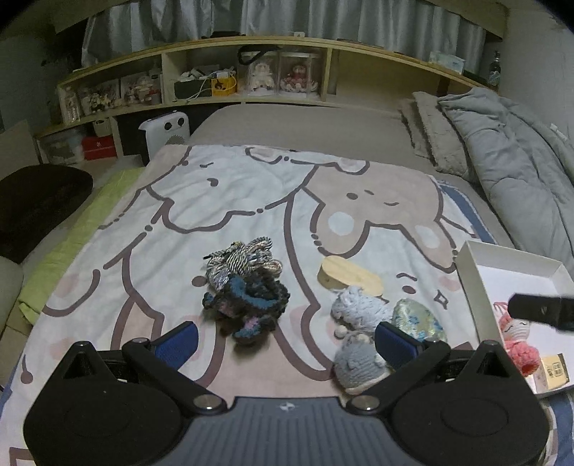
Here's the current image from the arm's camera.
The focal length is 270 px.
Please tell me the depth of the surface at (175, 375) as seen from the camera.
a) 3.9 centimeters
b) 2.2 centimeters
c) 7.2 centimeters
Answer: c
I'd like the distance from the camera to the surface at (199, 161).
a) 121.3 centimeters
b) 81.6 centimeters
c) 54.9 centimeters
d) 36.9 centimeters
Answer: c
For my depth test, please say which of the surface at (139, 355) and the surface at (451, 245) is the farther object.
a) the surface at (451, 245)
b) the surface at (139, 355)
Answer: a
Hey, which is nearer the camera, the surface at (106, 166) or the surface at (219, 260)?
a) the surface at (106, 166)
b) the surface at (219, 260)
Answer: b
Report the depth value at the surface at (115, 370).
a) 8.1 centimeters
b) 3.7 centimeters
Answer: a
